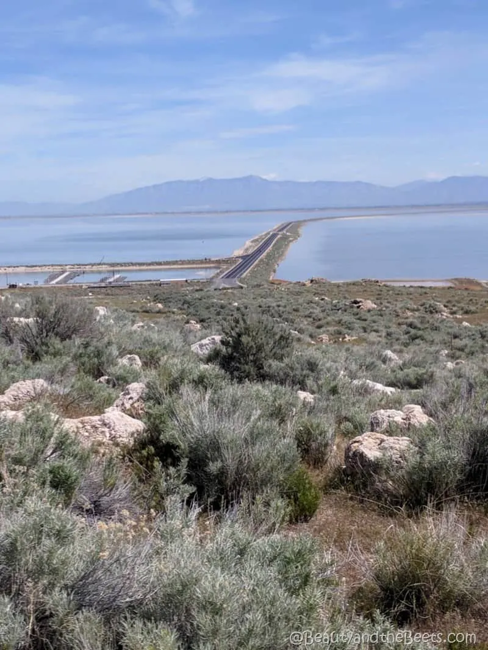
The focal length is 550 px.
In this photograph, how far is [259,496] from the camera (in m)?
3.43

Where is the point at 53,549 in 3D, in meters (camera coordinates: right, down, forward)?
(-0.74, 0.87, 2.14)

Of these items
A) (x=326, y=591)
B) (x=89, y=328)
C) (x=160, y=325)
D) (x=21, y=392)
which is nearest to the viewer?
(x=326, y=591)

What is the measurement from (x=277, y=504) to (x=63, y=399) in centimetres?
323

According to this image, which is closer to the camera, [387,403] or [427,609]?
[427,609]

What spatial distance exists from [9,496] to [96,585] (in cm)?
90

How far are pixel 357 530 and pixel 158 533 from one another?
143cm

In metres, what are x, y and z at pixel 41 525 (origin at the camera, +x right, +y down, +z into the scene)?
(-0.83, 0.82, 2.27)

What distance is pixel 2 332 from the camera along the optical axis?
9.16 meters

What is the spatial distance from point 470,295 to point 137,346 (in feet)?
112

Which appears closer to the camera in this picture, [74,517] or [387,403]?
[74,517]

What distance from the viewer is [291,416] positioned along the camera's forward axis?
5.36 metres

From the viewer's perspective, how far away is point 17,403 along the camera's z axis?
17.0 ft

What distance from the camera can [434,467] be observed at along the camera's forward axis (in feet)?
12.8

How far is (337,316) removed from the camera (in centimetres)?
2512

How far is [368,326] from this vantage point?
73.4 feet

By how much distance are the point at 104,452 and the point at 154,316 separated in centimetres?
1995

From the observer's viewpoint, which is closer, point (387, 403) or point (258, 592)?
point (258, 592)

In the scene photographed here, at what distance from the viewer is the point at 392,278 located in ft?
222

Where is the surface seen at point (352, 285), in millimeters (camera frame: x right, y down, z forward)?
(9412, -3473, 47938)

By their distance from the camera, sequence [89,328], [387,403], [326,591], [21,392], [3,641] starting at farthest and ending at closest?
[89,328] > [387,403] > [21,392] > [326,591] > [3,641]

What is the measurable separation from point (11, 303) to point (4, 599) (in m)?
10.4

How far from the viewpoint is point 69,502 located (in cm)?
319
